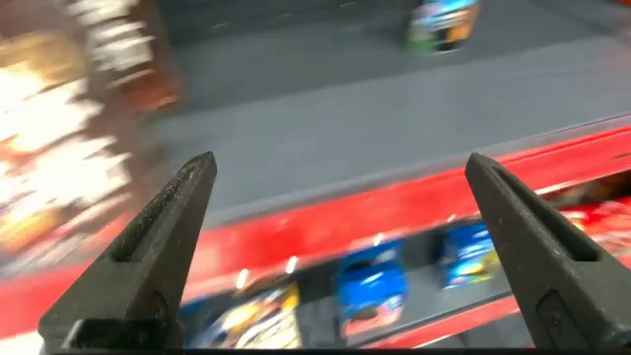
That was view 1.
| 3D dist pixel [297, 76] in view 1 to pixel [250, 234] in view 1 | 0.175m |
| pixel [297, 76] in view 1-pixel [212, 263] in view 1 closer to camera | pixel [212, 263] in view 1 |
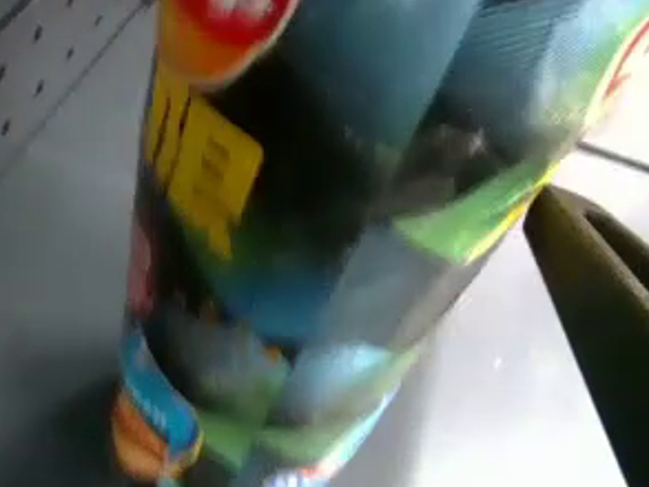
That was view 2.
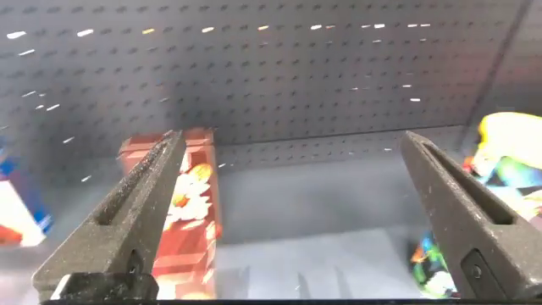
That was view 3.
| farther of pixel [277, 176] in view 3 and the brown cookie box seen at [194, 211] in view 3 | pixel [277, 176] in view 3 |
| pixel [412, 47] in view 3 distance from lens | 0.437m |
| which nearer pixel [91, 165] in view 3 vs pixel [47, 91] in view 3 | pixel [47, 91] in view 3 |
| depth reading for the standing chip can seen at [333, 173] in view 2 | 0.093m |
